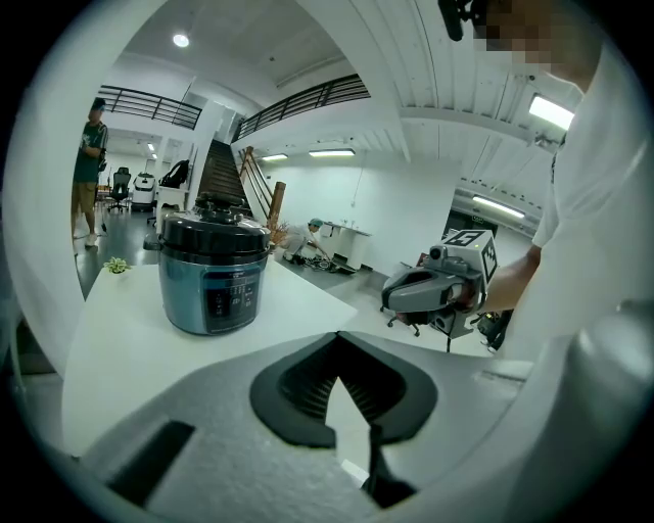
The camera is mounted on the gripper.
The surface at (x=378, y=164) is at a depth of three hundred centimetres.
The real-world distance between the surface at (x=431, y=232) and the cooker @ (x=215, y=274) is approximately three hundred sixteen centimetres.
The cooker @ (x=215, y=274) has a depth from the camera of twenty-two centimetres.
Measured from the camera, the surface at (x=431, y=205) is two hundred fifty-three centimetres away.
